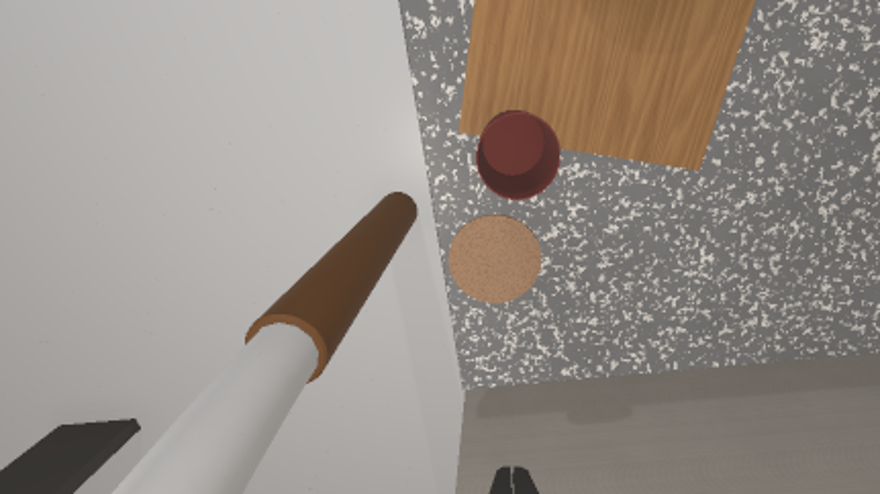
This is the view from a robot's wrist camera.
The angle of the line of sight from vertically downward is 19°.
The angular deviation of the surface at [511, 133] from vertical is 90°.
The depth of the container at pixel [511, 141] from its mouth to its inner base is 3.8 inches.
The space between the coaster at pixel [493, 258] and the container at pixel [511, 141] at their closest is 1.5 inches.
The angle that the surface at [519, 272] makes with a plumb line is 90°.
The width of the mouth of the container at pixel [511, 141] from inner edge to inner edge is 2.3 inches.
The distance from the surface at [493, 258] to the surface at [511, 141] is 4.5 inches.
